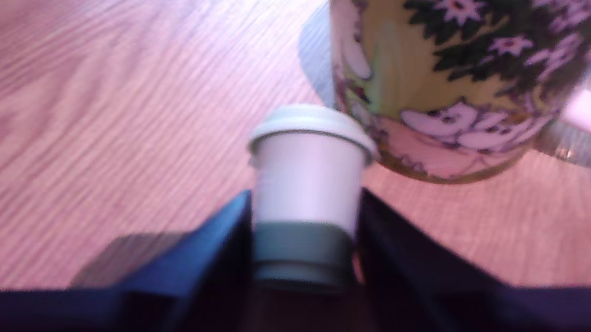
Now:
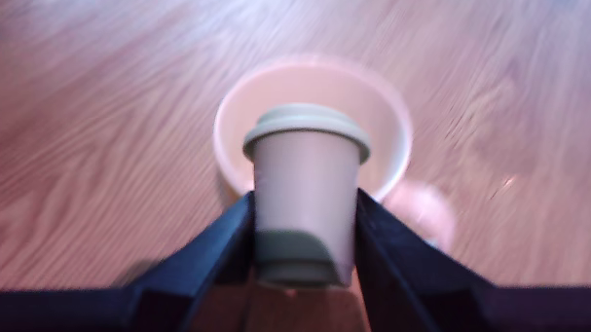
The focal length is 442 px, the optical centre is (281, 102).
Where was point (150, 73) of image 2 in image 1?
out of view
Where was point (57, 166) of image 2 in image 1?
[80, 47]
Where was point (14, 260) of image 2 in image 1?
[22, 156]
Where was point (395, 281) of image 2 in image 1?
on the gripper
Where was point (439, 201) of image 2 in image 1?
out of view
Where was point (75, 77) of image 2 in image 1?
out of view
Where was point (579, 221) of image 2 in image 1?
out of view
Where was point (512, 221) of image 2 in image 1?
out of view
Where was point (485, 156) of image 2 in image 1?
out of view
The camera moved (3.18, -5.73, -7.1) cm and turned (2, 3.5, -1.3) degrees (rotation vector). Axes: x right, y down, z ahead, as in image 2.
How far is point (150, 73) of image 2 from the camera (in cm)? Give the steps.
Match in image 1: out of view, so can't triangulate
Estimated depth: about 31.3 cm
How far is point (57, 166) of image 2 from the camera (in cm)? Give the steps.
Match in image 1: (80, 47)
Lens distortion: small
With the camera's turn undone = (80, 47) rotated by (-2, -3.5, 1.3) degrees = (49, 56)
Parallax in y = 56 - 166 = -110 px
Pixels from centre = 56 - 102 = -46 px
Depth = (focal length * move down - pixels from centre * move ahead) / parallax = (442 * (-5.73) - (-46) * (-7.1)) / (-110) = (-2532.66 - 326.6) / (-110) = -2859.26 / (-110) = 26.0 cm
